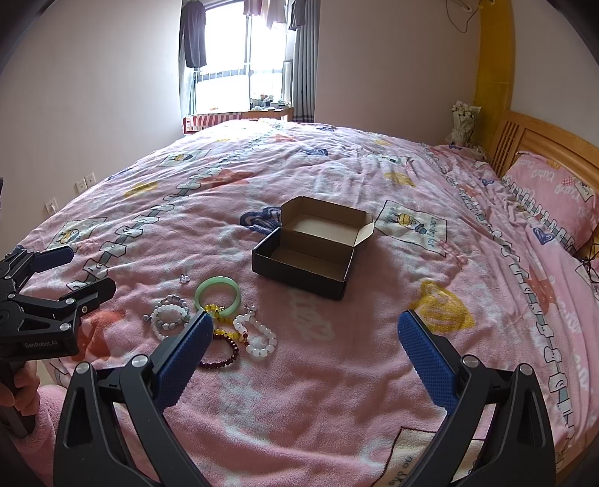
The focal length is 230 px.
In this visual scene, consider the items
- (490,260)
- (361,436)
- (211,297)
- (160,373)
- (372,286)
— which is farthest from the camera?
(490,260)

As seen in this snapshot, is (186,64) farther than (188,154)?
Yes

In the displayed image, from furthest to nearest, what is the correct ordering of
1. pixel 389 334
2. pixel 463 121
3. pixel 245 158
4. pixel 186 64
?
pixel 186 64, pixel 463 121, pixel 245 158, pixel 389 334

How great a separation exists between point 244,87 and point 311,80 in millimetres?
928

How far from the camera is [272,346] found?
27.3 cm

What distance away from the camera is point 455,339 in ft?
0.90

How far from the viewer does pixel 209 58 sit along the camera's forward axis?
2231 millimetres

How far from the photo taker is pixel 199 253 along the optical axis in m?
0.41

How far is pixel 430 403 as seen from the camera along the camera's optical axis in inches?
7.91

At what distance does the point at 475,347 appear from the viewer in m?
0.25

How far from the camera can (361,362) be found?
259 millimetres

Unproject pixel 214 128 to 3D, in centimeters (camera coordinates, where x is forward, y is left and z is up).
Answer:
(125.7, 53.0, 71.4)

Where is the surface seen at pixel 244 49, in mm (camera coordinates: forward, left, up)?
(2126, 708, 2457)

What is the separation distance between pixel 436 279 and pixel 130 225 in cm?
67.5

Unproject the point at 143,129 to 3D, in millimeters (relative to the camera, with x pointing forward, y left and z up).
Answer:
(1498, 1350, 986)

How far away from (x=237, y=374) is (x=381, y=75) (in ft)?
7.27

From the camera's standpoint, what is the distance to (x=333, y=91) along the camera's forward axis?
5.788 ft

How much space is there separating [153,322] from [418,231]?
56.9 cm

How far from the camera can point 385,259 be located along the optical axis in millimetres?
415

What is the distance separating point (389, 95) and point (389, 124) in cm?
27.3

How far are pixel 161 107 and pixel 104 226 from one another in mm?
1836

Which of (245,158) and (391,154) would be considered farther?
(391,154)

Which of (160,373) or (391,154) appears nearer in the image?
(160,373)
